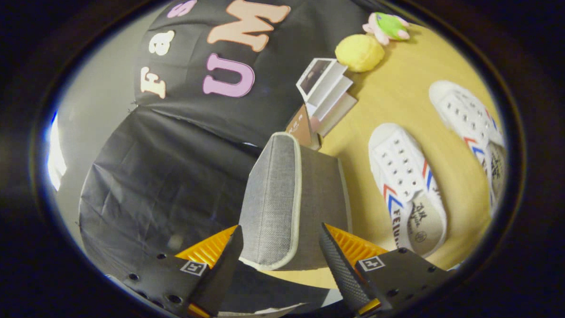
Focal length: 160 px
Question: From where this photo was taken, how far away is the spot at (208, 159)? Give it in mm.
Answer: The spot at (208, 159) sits about 999 millimetres away.

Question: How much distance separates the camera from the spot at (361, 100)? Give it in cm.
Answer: I'd say 35.4 centimetres.

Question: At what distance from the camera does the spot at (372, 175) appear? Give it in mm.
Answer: Approximately 260 millimetres.

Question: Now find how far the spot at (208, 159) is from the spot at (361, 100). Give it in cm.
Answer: About 98.3 centimetres, straight-line.

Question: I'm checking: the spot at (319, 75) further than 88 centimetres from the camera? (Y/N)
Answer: N.

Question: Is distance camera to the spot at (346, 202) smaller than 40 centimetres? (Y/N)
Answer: Y.

